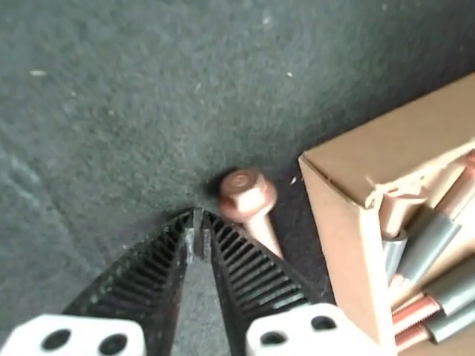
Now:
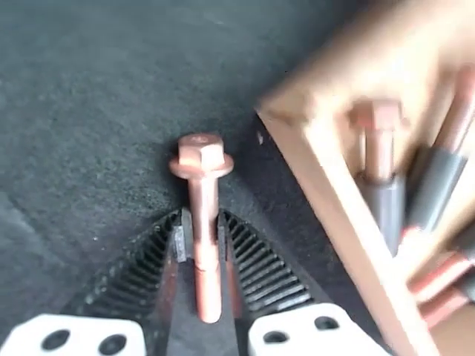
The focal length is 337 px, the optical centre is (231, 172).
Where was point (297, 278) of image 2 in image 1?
on the gripper
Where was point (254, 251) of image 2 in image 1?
on the gripper
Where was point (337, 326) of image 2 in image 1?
on the gripper
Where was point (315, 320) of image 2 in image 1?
on the gripper
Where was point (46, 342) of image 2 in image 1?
on the gripper
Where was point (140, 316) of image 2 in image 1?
on the gripper
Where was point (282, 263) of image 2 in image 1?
on the gripper
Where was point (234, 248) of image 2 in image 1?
on the gripper
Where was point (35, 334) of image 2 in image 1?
on the gripper
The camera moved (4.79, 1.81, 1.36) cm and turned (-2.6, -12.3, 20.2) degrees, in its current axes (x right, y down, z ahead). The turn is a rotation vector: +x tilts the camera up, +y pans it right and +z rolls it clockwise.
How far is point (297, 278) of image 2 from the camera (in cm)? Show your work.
In image 1: it moves with the camera, so can't triangulate
Estimated depth ≈ 9.3 cm
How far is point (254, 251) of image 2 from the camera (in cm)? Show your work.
In image 1: it moves with the camera, so can't triangulate
Estimated depth ≈ 10.4 cm
